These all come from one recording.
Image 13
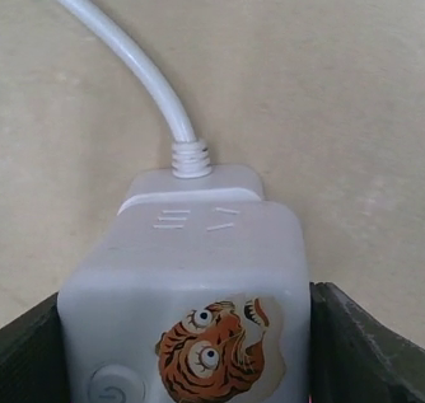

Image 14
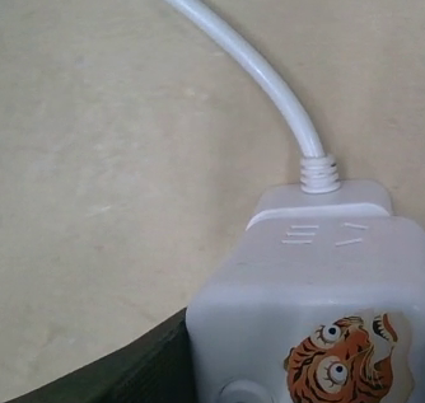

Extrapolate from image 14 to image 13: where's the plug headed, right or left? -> left
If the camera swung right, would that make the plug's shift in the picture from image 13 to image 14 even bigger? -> no
